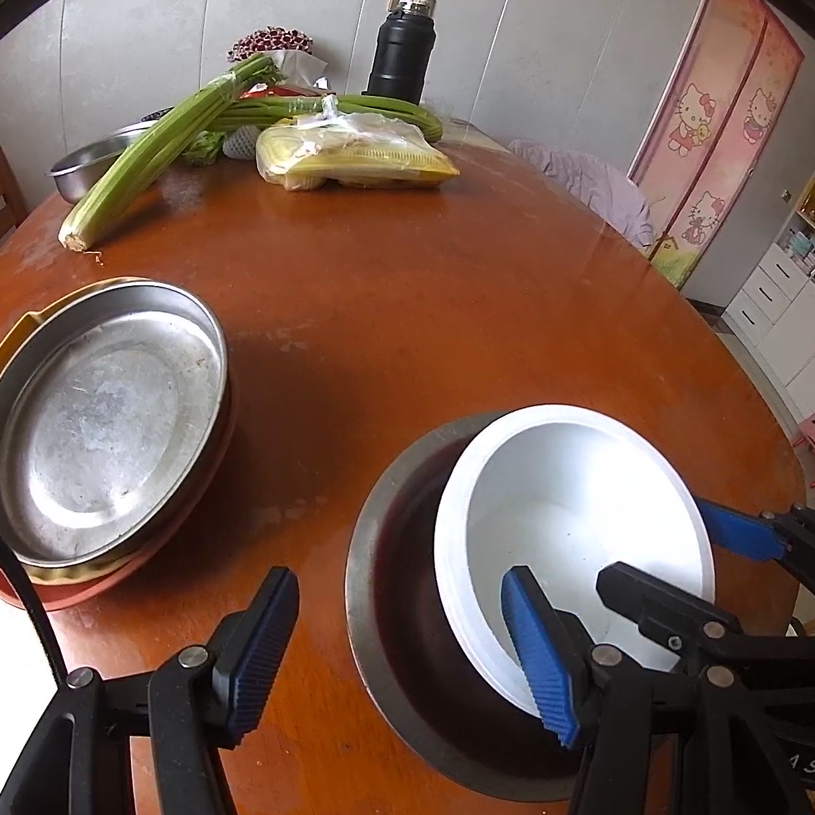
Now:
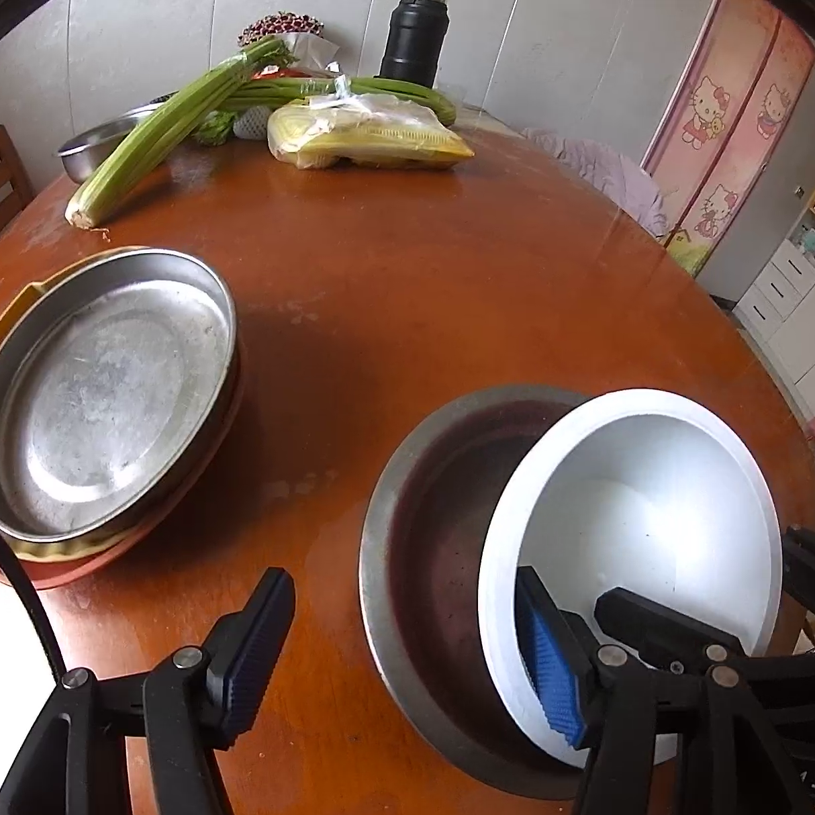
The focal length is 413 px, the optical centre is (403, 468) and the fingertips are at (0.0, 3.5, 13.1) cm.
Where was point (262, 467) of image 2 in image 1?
[254, 494]
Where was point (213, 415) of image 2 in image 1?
[208, 446]
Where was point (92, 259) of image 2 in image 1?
[86, 290]
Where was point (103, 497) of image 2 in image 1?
[105, 524]
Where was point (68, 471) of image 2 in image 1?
[70, 498]
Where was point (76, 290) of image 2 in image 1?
[71, 320]
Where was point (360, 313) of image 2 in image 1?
[347, 340]
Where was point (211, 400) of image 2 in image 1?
[206, 432]
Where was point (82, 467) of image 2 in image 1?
[84, 494]
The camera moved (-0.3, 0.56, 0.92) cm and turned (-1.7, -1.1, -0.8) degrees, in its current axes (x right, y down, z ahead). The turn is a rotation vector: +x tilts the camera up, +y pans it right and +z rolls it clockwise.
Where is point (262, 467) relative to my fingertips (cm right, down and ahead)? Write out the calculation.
Same point in image 1: (254, 494)
Lens distortion: too large to triangulate
Depth by eye ≈ 16.5 cm
Right of the camera ≈ -5.9 cm
Down from the camera ≈ 0.0 cm
From the fingertips = (right, down, depth) - fingertips = (-5.9, 0.0, 16.5) - (0.0, 3.5, 13.1) = (-5.9, -3.5, 3.4) cm
Between the fingers? no
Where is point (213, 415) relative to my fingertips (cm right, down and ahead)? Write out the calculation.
Same point in image 1: (208, 446)
Lens distortion: too large to triangulate
Depth by eye ≈ 12.3 cm
Right of the camera ≈ -6.2 cm
Down from the camera ≈ -1.7 cm
From the fingertips = (right, down, depth) - fingertips = (-6.2, -1.7, 12.3) - (0.0, 3.5, 13.1) = (-6.2, -5.2, -0.8) cm
Between the fingers? no
